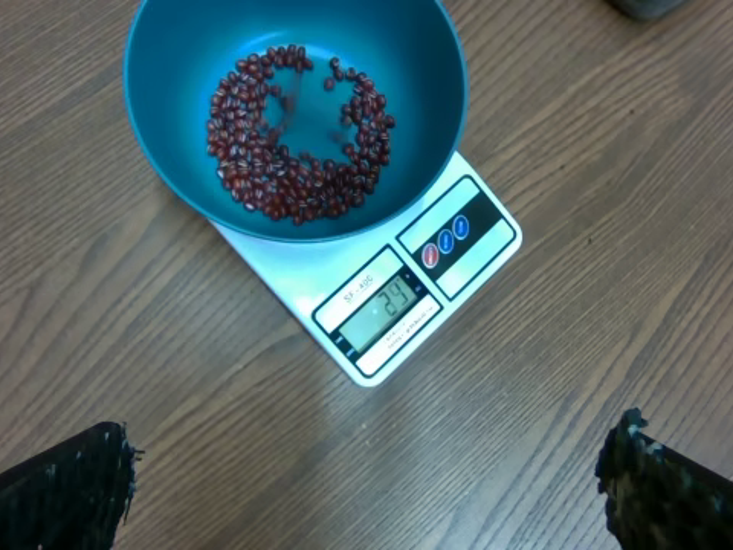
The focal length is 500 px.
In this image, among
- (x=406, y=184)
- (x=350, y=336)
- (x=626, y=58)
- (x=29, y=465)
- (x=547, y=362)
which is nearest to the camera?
(x=29, y=465)

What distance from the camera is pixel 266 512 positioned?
30.5 centimetres

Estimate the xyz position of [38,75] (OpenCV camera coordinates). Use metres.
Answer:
(-0.217, -0.132, 0.329)

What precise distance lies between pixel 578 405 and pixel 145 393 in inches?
11.20

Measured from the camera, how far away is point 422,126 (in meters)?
0.294

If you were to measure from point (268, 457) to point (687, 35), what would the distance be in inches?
17.87

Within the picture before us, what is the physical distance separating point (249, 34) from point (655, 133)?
0.307 m

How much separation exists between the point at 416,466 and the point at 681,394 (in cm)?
19.9

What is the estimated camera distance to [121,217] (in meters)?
0.322

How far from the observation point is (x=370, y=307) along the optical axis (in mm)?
313

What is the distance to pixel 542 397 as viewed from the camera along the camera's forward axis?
0.336 m

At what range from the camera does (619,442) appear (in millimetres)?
92

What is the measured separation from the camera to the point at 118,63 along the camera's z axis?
337 millimetres

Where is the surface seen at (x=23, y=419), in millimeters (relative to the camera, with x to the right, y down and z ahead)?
(-205, 87, 297)

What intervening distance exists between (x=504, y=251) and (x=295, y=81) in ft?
0.568

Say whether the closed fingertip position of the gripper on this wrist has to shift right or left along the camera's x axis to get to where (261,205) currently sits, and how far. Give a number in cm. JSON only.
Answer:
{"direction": "left", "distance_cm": 6.1}

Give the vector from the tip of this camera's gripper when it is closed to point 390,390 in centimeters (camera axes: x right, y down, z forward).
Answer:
(1.5, 4.2, 23.0)

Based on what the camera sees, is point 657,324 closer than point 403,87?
No

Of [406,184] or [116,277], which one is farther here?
[116,277]

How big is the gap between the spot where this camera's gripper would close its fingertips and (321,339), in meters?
0.213

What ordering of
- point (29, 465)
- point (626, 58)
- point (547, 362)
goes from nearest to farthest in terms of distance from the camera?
point (29, 465), point (547, 362), point (626, 58)

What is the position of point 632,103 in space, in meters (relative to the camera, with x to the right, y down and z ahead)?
(0.207, -0.133, 0.379)

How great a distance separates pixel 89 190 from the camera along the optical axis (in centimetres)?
32.2

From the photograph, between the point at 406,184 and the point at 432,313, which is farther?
the point at 432,313

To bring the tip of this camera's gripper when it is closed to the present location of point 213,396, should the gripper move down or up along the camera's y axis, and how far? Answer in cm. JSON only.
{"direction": "down", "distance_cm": 4.2}

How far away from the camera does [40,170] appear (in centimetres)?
32.0

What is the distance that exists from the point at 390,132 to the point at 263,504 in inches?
9.57
